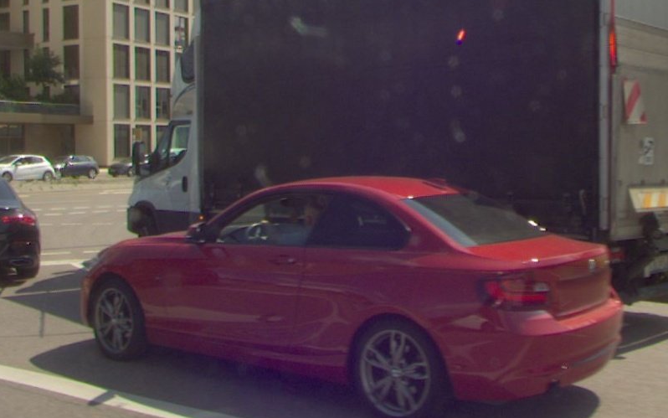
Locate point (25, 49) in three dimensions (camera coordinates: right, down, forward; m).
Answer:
(-29.40, -14.82, 80.22)

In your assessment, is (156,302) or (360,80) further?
(360,80)

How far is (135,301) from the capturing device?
6377 mm

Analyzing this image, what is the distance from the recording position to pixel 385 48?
8.58m

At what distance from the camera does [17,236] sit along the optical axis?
1032 cm

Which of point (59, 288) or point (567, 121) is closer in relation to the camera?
point (567, 121)

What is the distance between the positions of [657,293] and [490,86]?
2364mm

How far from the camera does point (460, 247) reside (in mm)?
4829

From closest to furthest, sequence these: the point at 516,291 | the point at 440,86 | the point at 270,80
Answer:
the point at 516,291, the point at 440,86, the point at 270,80

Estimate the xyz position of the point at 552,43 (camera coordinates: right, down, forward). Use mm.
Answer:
(1919, -1388, 7032)

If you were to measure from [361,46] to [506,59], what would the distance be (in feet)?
6.48

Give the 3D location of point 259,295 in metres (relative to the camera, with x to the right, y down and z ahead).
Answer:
(-0.49, 0.55, 5.59)

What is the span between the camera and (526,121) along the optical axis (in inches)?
286

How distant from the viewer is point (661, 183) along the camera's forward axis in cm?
698

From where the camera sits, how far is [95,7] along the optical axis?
75.1 m

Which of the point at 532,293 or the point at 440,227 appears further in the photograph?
the point at 440,227

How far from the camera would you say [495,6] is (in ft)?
24.5

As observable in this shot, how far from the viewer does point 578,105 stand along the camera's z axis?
690 cm

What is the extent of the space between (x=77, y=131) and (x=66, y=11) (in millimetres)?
10900

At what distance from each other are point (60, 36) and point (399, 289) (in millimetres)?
78760

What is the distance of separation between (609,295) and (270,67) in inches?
238

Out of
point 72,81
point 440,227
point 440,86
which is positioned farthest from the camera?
point 72,81

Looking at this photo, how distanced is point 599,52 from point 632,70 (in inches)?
12.3
